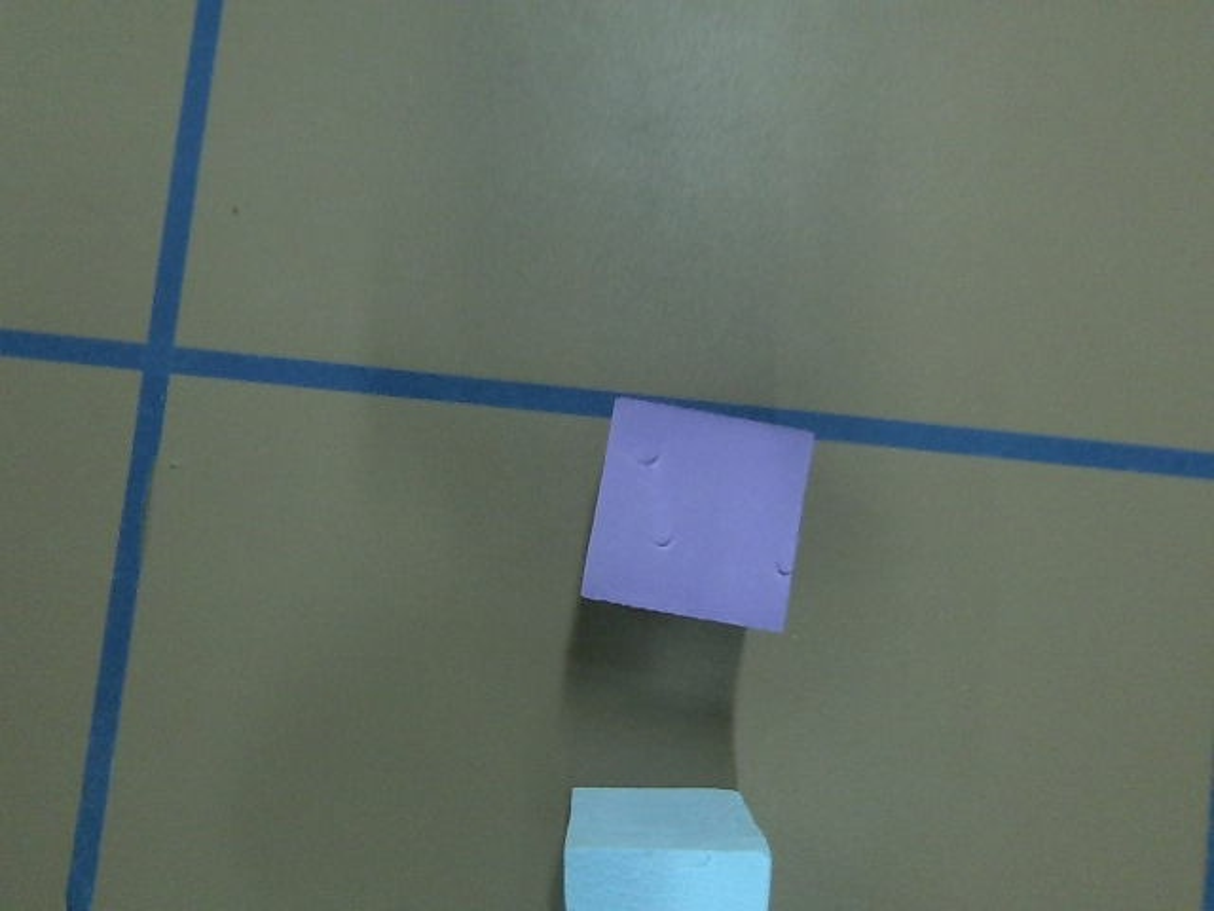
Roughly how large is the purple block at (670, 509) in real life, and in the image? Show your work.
Physical size: about 6.0 cm
Opposite edges: (597, 496), (797, 532)
Apparent size = sqrt((797 - 597)^2 + (532 - 496)^2) = 203 px
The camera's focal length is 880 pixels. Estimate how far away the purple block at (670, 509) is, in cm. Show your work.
Distance from the camera = focal length * physical size / apparent size = 880 * 6.0 / 203 = 26.0 cm
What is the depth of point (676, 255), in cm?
32.6
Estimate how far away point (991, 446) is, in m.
0.322
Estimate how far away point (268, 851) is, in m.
0.309
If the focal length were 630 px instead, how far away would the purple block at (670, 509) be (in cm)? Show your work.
Distance from the camera = focal length * physical size / apparent size = 630 * 6.0 / 203 = 18.6 cm
